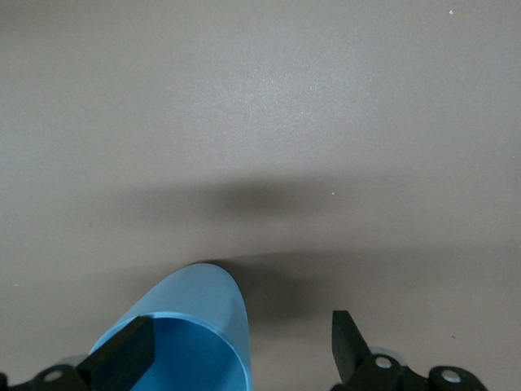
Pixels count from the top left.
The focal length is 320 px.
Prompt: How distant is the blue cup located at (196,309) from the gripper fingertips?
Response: 1.0in

